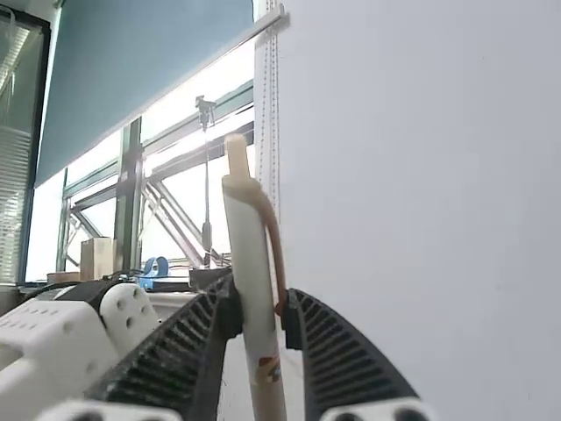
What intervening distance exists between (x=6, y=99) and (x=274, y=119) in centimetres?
254.6

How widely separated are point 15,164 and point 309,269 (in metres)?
2.57

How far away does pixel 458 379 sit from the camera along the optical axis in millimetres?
458

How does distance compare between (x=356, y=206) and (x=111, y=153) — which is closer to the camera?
(x=356, y=206)

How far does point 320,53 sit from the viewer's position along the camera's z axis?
26.67 inches

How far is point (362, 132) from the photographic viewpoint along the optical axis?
59.5 centimetres

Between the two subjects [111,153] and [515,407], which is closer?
[515,407]

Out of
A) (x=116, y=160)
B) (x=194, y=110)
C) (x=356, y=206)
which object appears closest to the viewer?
(x=356, y=206)

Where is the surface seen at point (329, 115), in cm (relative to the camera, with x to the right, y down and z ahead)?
(6.5, -15.6, 64.7)

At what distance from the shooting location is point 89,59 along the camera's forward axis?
191.4cm

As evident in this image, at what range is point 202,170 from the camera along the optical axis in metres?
1.35

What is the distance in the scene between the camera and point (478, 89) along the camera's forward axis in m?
0.48

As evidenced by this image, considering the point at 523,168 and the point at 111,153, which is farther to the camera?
the point at 111,153

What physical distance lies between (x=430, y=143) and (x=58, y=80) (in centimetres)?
240.8

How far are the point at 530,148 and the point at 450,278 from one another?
170 mm

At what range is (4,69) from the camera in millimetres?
2507

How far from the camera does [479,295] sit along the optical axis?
0.45 m

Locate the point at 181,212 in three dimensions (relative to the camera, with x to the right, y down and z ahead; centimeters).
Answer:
(-41.9, 0.8, 154.0)

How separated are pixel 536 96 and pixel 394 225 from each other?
0.22 m

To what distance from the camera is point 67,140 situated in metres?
2.03

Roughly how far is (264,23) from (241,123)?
0.43 m

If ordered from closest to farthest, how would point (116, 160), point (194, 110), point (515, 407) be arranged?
point (515, 407) → point (194, 110) → point (116, 160)

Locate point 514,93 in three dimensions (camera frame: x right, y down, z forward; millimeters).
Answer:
(255, -133, 448)
